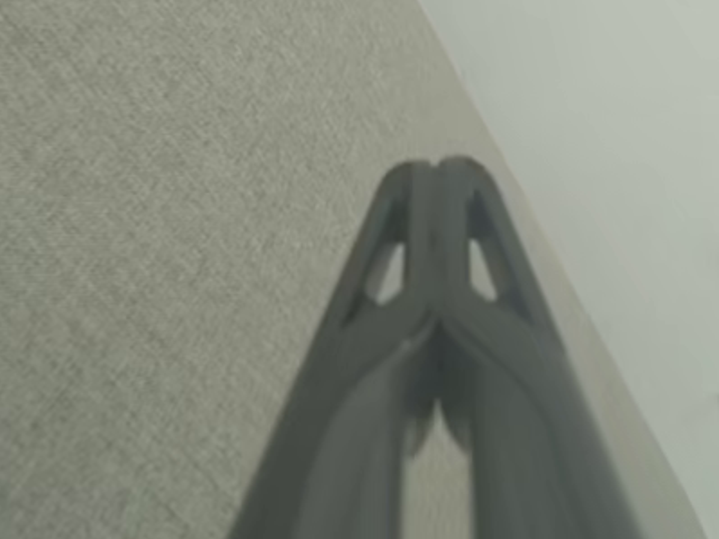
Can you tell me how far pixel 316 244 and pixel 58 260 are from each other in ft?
0.310

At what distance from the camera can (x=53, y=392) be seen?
197 mm

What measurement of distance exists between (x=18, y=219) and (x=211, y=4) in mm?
100

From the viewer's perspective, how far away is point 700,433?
37.33 inches

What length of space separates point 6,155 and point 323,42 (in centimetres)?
14.6

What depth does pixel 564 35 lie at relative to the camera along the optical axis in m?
0.658

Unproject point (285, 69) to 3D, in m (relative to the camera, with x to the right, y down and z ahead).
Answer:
(-0.024, -0.066, 0.289)

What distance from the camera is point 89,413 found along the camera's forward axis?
204mm

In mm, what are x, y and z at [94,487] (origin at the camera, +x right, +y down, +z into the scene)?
(-55, 45, 202)

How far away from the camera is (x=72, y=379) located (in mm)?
202

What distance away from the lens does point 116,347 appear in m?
0.212

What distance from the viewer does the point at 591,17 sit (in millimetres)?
642

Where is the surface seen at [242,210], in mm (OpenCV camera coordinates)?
(-32, -17, 255)

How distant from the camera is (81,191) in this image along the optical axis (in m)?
0.211

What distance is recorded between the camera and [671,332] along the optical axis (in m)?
0.856

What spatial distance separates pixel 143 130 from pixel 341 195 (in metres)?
0.087

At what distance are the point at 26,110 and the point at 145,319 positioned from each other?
2.19 inches
